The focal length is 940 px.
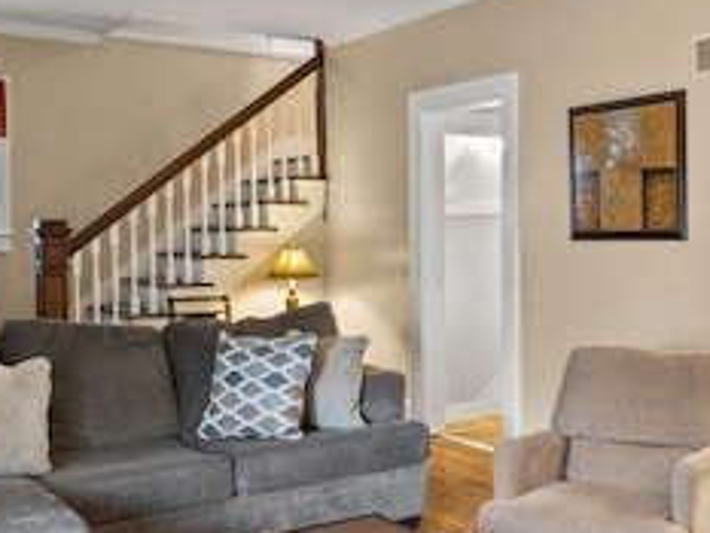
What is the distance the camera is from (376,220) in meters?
6.22

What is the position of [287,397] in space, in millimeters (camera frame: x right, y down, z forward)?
(-242, 526, 3996)

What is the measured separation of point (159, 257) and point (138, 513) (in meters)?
3.21

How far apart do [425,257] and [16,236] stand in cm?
271

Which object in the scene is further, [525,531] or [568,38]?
[568,38]

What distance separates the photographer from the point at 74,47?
675cm

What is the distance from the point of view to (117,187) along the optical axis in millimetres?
6973

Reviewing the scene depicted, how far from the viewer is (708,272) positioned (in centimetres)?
384

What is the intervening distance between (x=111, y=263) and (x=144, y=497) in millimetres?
3064

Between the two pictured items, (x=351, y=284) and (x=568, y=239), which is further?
(x=351, y=284)

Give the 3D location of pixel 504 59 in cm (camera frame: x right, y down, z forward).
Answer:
(81, -112, 498)

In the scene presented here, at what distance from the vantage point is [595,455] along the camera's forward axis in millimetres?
3298

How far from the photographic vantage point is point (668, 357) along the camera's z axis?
3.25 m

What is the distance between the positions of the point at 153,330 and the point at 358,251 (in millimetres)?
2313

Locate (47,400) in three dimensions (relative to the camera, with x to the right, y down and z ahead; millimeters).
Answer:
(-1038, 462, 3626)

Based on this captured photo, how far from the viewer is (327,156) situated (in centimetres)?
672

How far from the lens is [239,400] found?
13.1 feet

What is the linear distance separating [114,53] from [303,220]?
1.71m

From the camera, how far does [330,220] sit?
22.3 ft

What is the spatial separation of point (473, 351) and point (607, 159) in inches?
96.3

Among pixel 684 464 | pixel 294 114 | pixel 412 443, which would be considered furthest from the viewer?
pixel 294 114

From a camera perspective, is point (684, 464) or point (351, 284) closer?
point (684, 464)

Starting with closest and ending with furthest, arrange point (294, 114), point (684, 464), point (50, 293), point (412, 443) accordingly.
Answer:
point (684, 464) < point (412, 443) < point (50, 293) < point (294, 114)
